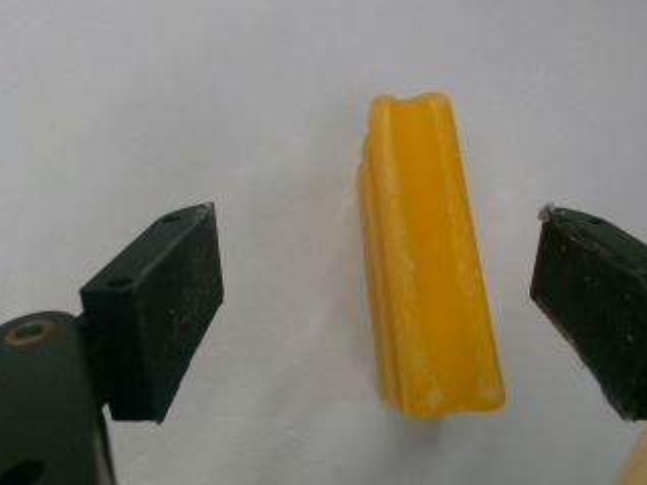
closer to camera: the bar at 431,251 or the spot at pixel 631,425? The bar at 431,251.
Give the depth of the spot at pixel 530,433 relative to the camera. About 18.7 cm.
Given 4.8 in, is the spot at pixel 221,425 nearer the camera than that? No.
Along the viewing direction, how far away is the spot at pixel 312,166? About 22.3 cm.
